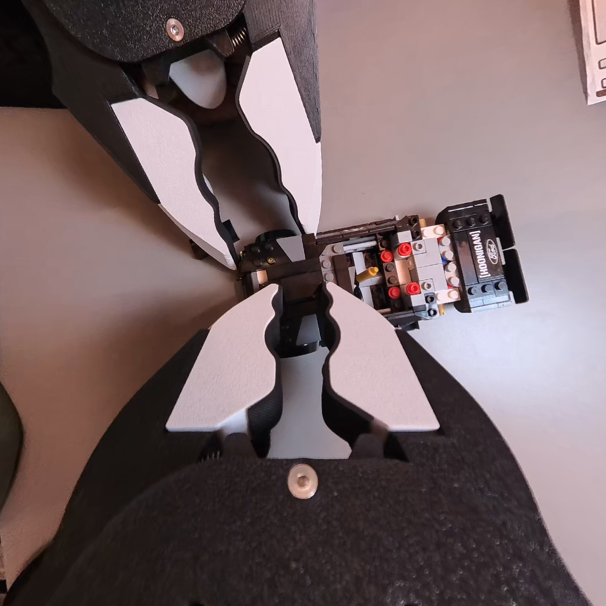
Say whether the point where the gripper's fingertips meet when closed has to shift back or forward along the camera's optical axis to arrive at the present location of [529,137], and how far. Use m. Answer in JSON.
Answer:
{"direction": "forward", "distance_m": 0.036}

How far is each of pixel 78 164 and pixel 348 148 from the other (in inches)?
7.78

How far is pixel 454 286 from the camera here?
15.2cm

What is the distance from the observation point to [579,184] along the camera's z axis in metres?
0.177

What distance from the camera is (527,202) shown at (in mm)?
178

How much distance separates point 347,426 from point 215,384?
4.0 centimetres

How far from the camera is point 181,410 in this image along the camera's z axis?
0.219 ft

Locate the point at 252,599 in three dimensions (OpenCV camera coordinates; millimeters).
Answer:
(-7, 43, 37)

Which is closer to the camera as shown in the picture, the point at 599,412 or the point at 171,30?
the point at 171,30

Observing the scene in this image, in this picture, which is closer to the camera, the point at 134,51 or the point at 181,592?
the point at 181,592

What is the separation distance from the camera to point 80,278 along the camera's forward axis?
182mm

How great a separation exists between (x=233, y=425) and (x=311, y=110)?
0.435 feet

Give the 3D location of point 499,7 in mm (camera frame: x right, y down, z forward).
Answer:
(143, -215, 185)

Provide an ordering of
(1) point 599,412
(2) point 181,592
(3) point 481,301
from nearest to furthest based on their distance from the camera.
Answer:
(2) point 181,592
(3) point 481,301
(1) point 599,412

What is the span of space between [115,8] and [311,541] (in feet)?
0.528

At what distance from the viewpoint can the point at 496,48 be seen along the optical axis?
0.603ft

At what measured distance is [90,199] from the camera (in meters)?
0.185

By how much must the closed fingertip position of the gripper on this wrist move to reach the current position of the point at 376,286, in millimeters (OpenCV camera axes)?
(49, -3, 26)

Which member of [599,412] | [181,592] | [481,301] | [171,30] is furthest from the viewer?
[599,412]

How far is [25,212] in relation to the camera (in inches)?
7.28

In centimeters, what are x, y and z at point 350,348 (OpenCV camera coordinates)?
(1.6, 1.6, 8.6)

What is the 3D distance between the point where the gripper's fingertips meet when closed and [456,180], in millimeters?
138

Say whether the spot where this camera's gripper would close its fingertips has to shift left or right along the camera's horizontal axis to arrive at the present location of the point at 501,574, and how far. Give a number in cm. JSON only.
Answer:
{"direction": "right", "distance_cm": 3.1}

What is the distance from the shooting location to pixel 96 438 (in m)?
0.175

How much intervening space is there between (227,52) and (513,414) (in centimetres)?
25.3

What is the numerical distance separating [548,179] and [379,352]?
0.202 metres

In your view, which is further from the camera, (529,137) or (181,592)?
(529,137)
